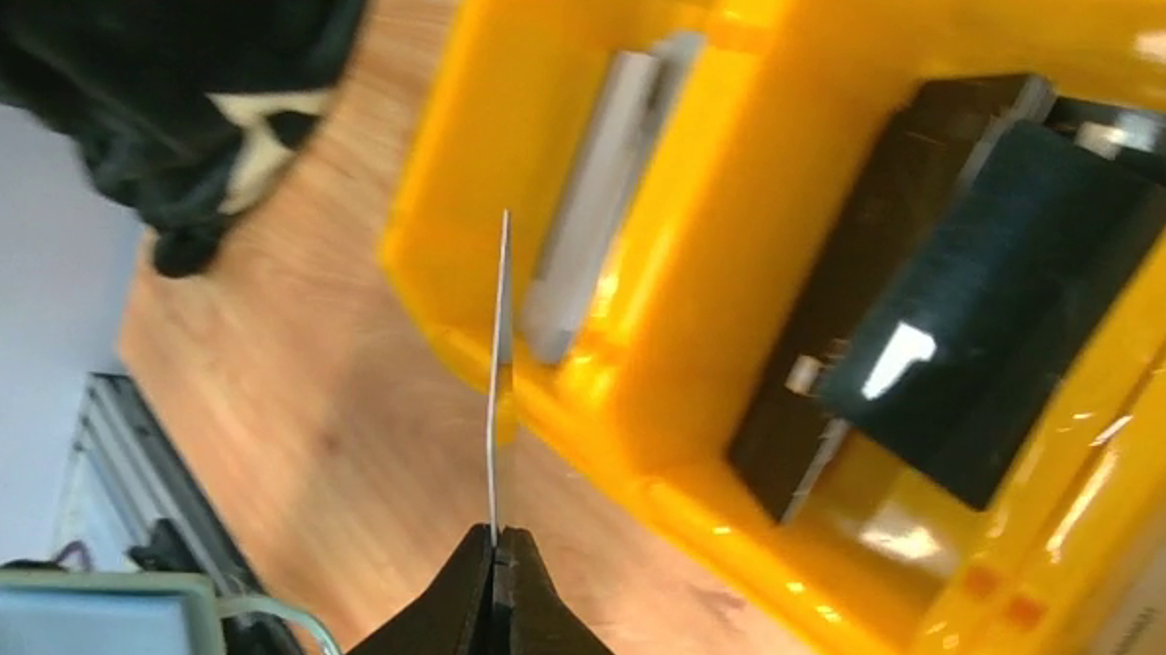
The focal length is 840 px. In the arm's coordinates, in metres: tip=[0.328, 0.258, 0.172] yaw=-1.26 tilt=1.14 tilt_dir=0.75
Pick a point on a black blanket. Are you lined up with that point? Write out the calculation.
Black blanket: at (173, 65)
Where the gripper would land if lowered vertically: (839, 535)
Gap right in the image: about -0.336 m
Gap up in the image: about 0.251 m
Image right, in the arm's axes = (cos(yaw), sin(yaw)) = (cos(-1.26), sin(-1.26)) = (0.306, -0.952)
Image up, in the arm's axes = (-sin(yaw), cos(yaw)) = (0.952, 0.306)
Move = gap right * image right + gap up * image up = -0.336 * (0.306, -0.952) + 0.251 * (0.952, 0.306) = (0.136, 0.397) m
Target = tip + move = (0.328, 0.258) + (0.136, 0.397) = (0.464, 0.655) m
Distance to move = sqrt(0.136^2 + 0.397^2) = 0.420 m
Lined up (within 0.02 m)? 0.420 >= 0.02, so no
